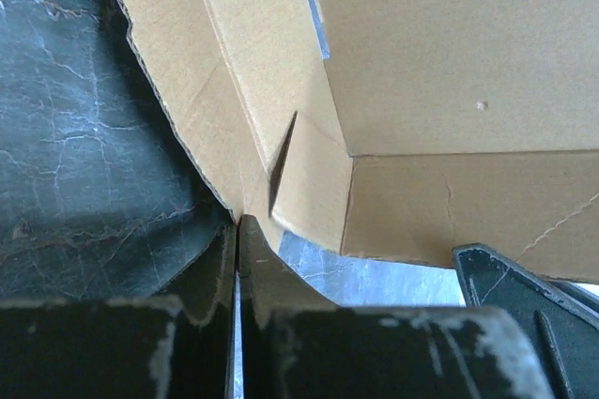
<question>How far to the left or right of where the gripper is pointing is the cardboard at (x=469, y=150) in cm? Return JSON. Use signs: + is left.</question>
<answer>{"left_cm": -11.2}</answer>
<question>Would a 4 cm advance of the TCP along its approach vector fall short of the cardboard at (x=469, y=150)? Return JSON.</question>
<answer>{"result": true}</answer>
